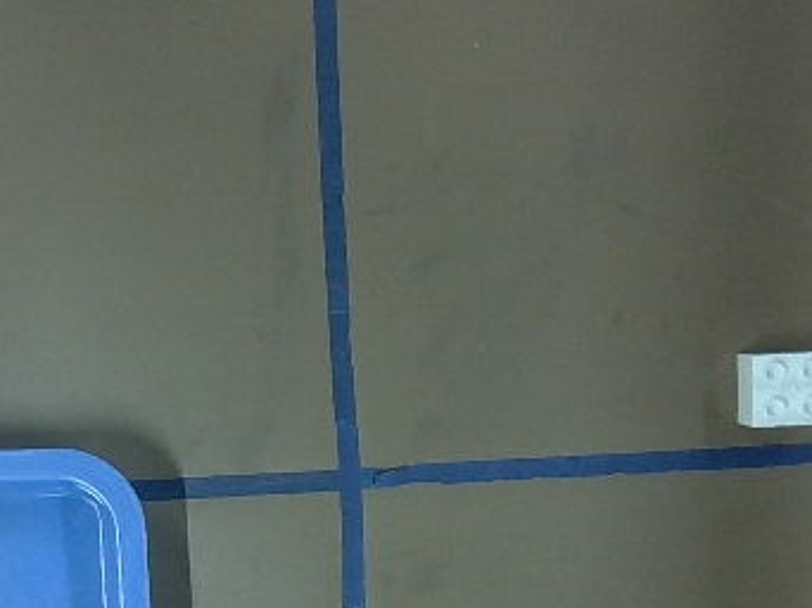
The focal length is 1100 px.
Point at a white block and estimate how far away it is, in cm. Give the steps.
Location: (784, 385)
Endpoints: (782, 352), (784, 426)
Size in pixels = sqrt((784 - 782)**2 + (426 - 352)**2) = 74 px
True size ~ 3.2 cm
Distance from the camera = focal length * true size / size in pixels = 1100 * 3.2 / 74 = 47.6 cm
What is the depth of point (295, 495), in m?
0.510
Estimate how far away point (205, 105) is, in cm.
48.8
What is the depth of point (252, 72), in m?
0.486
